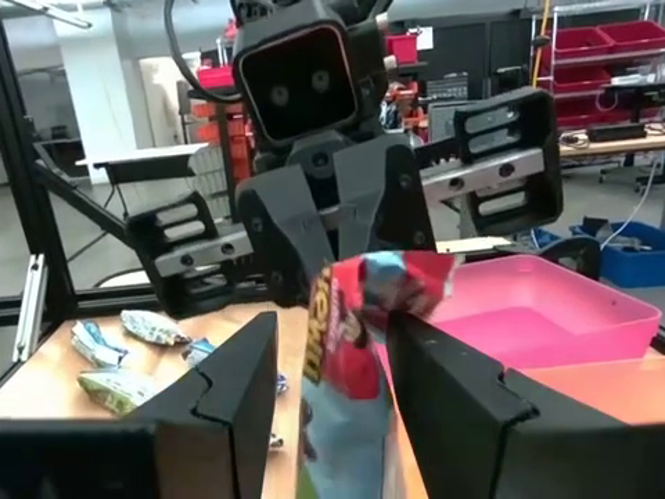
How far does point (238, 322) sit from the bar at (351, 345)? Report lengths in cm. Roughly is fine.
About 53 cm.
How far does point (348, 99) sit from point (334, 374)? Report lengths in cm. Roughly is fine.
About 14 cm.
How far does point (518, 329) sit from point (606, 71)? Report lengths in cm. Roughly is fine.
About 411 cm.
